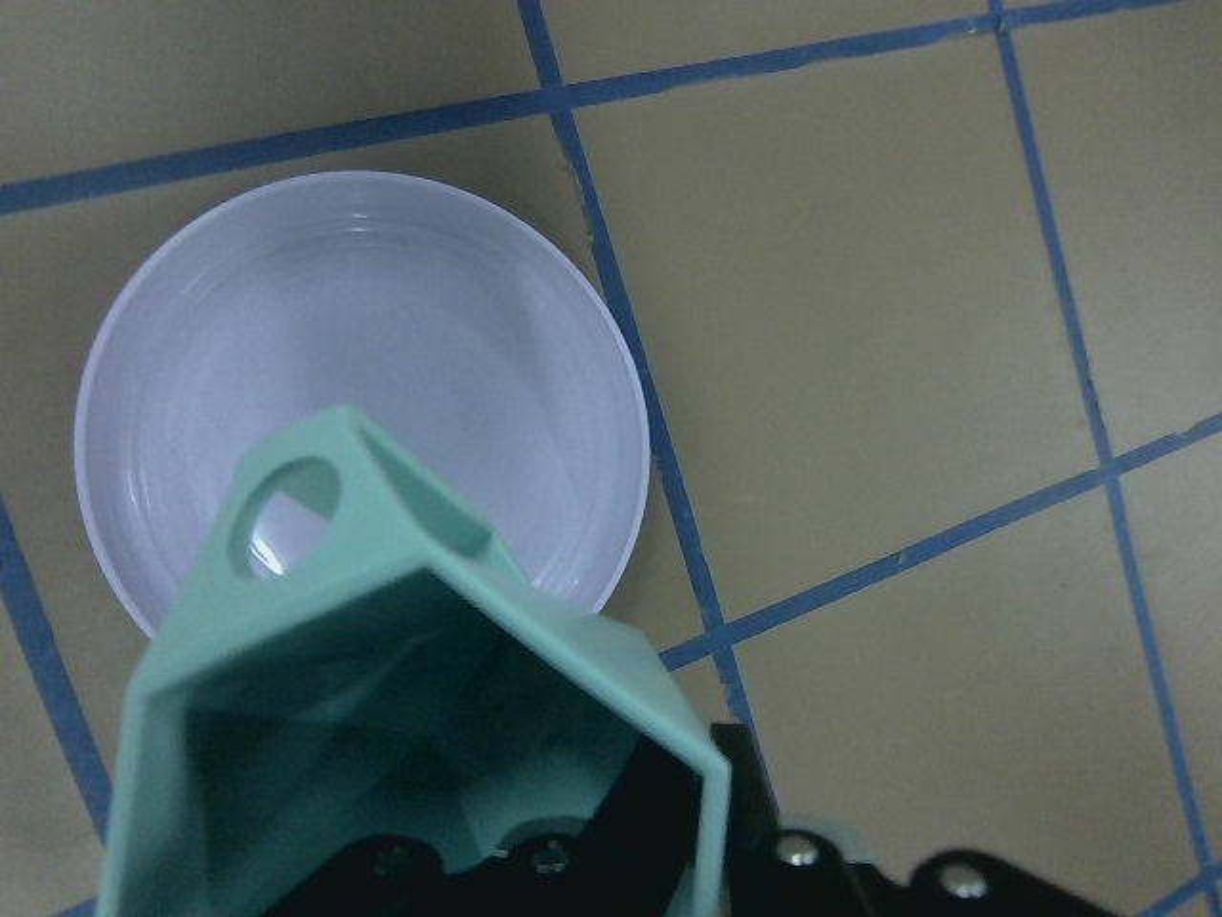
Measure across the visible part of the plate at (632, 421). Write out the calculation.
True size ≈ 19.4 cm
Edges: (75, 413), (639, 380)
Apparent size = sqrt((639 - 75)^2 + (413 - 380)^2) = 565 px
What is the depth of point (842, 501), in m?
0.41
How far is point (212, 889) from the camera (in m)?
0.13
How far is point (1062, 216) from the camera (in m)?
0.46
